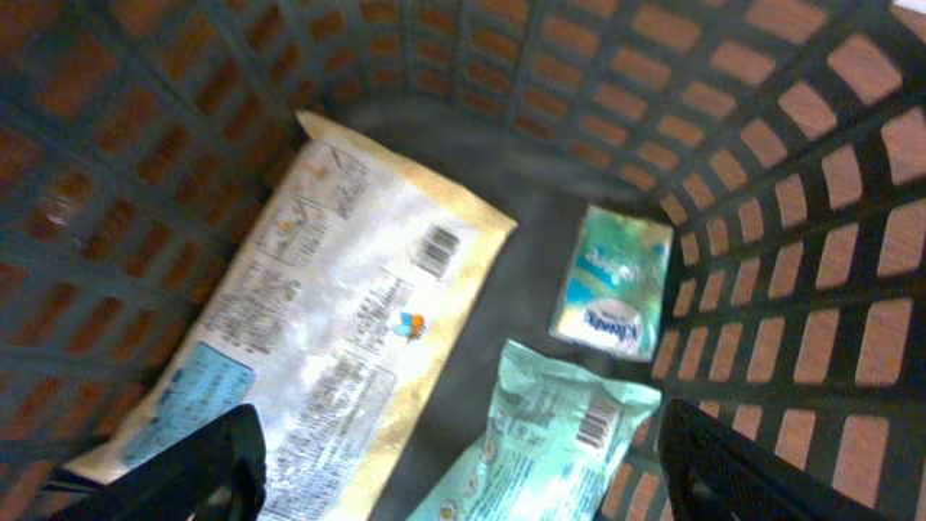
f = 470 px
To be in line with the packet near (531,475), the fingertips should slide 3.2 centimetres to the right.
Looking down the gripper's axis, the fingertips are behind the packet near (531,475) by 8.4 centimetres.
